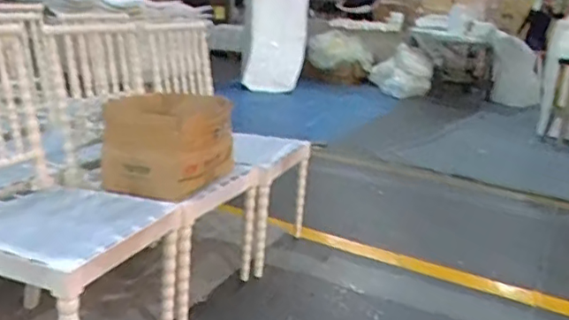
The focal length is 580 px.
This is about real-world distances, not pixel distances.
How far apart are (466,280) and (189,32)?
146.0 centimetres

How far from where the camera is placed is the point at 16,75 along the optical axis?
63.99 inches

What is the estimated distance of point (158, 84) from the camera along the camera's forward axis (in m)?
2.161

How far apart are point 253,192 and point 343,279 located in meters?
0.516

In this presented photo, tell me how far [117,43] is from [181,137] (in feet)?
2.142

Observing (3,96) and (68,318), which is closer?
(68,318)

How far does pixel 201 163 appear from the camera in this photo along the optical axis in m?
1.653

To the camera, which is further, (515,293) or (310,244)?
(310,244)

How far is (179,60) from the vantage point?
7.395ft

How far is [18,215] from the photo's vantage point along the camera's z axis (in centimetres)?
147.2

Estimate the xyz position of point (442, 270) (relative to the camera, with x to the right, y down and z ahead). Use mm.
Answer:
(617, 434, 2254)

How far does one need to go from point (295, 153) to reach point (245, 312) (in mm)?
658

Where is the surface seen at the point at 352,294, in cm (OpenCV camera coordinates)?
(24.9, 49.0, 209.5)

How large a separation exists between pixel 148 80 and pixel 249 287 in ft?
2.766

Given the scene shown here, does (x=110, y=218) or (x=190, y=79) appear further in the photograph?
(x=190, y=79)

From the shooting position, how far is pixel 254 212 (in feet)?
6.819

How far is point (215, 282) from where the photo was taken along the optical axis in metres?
2.016

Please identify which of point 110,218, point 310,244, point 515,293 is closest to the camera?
point 110,218

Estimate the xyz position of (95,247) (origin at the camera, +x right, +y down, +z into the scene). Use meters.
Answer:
(-0.441, 0.204, 1.347)

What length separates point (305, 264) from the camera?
7.526 feet

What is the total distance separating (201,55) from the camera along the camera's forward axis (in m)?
2.358

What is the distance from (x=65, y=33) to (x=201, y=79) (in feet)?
1.878

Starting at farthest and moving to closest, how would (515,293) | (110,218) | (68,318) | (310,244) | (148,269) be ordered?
(310,244) → (515,293) → (148,269) → (110,218) → (68,318)
